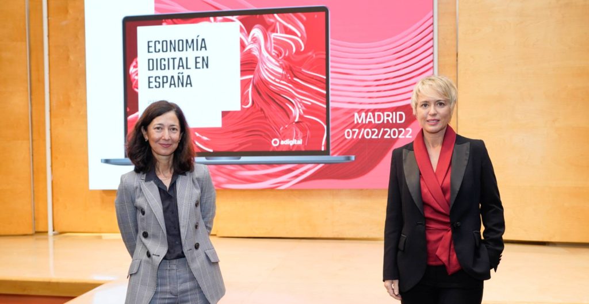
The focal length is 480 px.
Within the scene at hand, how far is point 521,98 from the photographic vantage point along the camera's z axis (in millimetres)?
4137

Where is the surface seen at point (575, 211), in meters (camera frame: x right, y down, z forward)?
(2.41, 0.51, 4.12)

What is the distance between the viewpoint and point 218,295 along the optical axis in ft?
5.66

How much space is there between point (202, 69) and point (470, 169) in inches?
132

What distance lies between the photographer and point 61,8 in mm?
4938

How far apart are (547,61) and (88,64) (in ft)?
13.9

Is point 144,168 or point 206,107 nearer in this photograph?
point 144,168

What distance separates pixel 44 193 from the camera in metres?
5.09

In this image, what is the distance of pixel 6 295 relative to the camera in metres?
3.40

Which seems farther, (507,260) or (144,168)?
(507,260)

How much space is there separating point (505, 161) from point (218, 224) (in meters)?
2.72

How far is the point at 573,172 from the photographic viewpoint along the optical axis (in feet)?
13.5

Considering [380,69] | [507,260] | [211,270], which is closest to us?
[211,270]

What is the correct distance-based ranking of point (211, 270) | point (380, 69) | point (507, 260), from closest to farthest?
point (211, 270) → point (507, 260) → point (380, 69)

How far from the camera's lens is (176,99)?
4.49 m

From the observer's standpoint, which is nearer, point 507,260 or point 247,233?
point 507,260

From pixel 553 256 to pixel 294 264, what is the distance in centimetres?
208

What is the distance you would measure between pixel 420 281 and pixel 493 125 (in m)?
3.06

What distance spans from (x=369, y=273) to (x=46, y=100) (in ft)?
12.3

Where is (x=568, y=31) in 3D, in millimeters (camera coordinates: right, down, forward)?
(2323, -1021, 4082)

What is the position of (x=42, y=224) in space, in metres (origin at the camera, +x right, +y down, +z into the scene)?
(-2.68, 0.78, 5.11)

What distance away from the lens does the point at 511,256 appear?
3.82 m

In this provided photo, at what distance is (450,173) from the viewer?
4.90 ft
